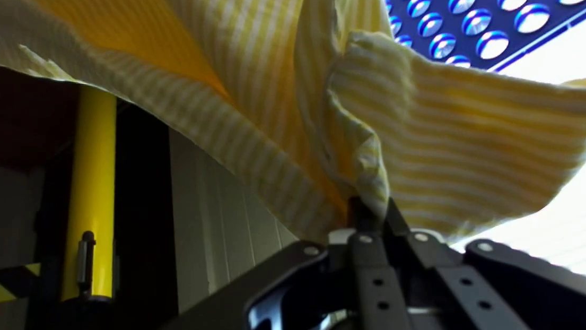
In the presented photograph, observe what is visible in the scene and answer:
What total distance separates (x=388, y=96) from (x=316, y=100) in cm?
3.1

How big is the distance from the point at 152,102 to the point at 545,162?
17.9 cm

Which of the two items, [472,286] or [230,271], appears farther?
[230,271]

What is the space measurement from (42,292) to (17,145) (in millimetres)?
1598

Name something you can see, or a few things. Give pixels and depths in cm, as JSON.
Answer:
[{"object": "yellow towel", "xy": [470, 136], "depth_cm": 17.1}, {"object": "yellow post", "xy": [93, 194], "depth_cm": 64.0}]

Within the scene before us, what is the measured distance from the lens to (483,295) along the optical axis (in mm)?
90

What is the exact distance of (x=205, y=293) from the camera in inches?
40.71

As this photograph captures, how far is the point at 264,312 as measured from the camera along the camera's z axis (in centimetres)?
9.7

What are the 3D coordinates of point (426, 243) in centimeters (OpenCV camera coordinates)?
(4.3, 2.5, 12.3)

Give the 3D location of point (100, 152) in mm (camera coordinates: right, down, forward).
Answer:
(-339, -22, 696)

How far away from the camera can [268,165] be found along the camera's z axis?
172 millimetres

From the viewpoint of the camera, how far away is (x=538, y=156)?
16.8cm

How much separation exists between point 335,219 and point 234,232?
37.35 inches

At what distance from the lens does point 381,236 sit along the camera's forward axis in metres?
0.131

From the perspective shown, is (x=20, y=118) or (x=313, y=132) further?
(x=20, y=118)

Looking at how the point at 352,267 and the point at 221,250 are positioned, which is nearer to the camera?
the point at 352,267

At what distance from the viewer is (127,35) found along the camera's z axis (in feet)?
0.674

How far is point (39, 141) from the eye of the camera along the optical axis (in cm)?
185.2
